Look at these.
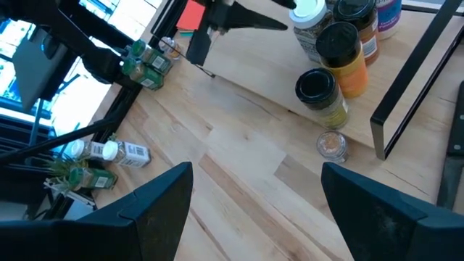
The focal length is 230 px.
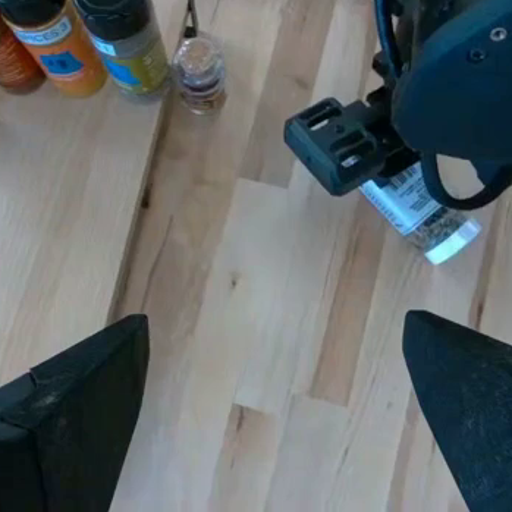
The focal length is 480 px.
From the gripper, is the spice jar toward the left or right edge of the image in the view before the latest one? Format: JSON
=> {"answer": "right"}
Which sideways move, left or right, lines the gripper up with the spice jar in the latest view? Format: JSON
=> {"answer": "left"}
